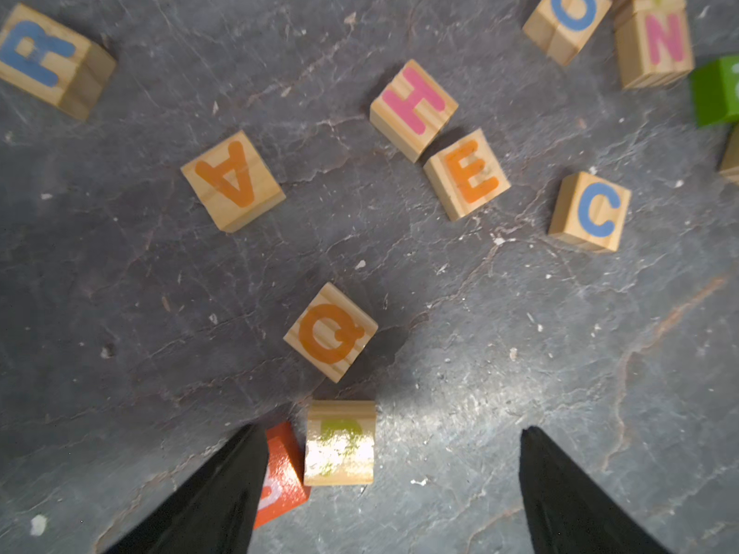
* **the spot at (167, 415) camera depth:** 0.147m.
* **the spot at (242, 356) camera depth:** 0.148m.
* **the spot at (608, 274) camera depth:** 0.158m.
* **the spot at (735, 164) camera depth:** 0.154m.
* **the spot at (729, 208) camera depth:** 0.163m.
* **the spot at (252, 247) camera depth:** 0.148m.
